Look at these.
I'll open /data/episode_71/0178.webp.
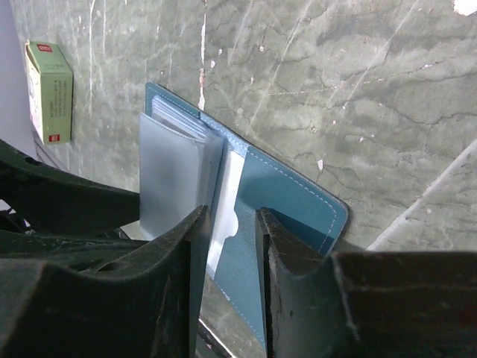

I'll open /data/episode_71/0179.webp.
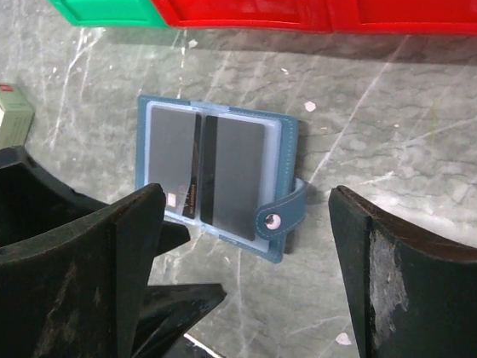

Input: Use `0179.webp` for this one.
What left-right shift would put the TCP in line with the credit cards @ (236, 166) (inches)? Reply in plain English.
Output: Should be 0.5 inches to the left.
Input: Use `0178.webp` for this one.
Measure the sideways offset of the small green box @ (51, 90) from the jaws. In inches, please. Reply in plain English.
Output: 8.4 inches to the left, more or less.
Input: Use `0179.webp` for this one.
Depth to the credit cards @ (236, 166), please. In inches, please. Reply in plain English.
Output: About 9.6 inches from the camera.
